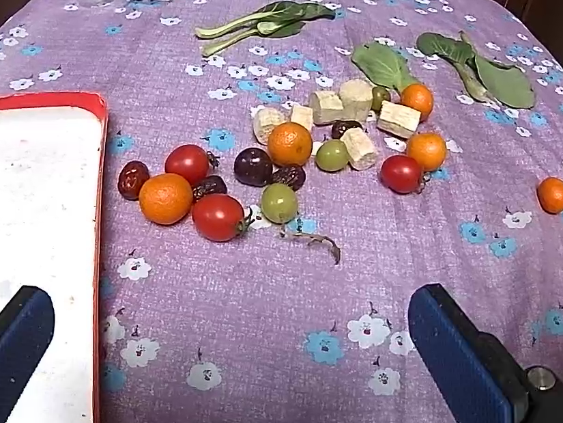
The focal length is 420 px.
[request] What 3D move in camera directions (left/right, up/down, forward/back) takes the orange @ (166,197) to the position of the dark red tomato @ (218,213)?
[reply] 0.035 meters right; 0.010 meters down; 0.004 meters back.
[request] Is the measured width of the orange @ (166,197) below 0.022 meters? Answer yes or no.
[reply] No.
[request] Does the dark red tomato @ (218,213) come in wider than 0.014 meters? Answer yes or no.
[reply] Yes.
